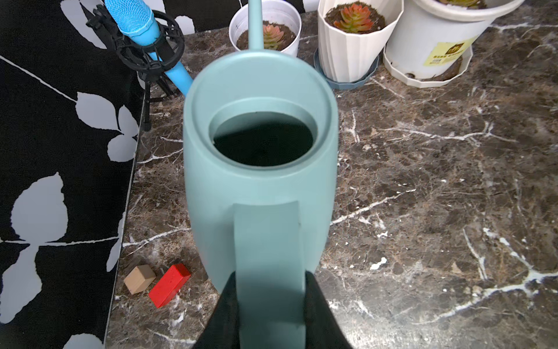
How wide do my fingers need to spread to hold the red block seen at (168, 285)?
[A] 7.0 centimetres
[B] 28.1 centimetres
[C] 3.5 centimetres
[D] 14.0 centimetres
C
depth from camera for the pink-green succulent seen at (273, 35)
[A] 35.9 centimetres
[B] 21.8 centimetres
A
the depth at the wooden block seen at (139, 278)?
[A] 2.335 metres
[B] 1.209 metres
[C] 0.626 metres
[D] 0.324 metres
D
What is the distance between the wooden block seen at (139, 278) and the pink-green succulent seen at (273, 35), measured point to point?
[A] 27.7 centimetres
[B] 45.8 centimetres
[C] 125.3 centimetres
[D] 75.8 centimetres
B
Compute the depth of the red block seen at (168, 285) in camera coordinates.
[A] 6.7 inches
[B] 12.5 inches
B
